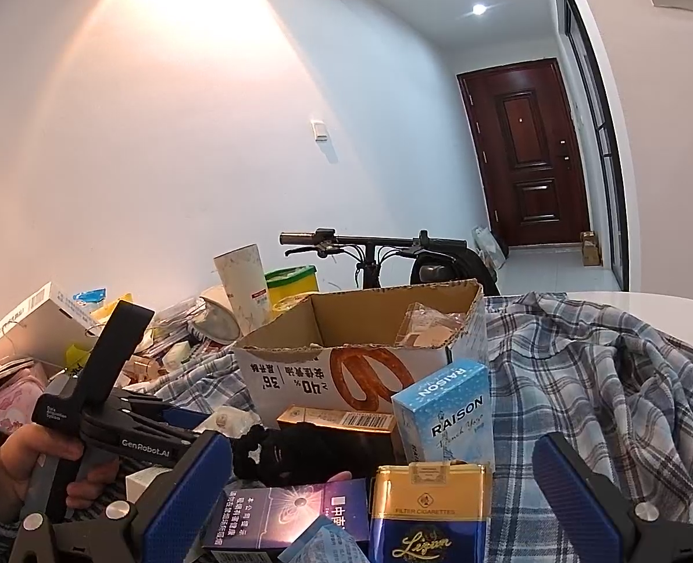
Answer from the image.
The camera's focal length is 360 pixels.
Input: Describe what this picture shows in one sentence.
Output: A hand-held gripper is in front of a cluttered surface with cigarette packs, an open cardboard box and other items, with handlebars and a dark door in the background.
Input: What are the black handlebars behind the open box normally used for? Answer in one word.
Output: Steering
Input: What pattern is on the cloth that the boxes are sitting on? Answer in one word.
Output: Plaid
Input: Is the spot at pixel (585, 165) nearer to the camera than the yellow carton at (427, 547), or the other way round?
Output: the yellow carton at (427, 547)
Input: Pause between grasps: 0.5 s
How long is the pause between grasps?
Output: The pause between grasps is 0.5 s.
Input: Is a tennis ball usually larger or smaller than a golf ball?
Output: A tennis ball is usually larger than a golf ball.
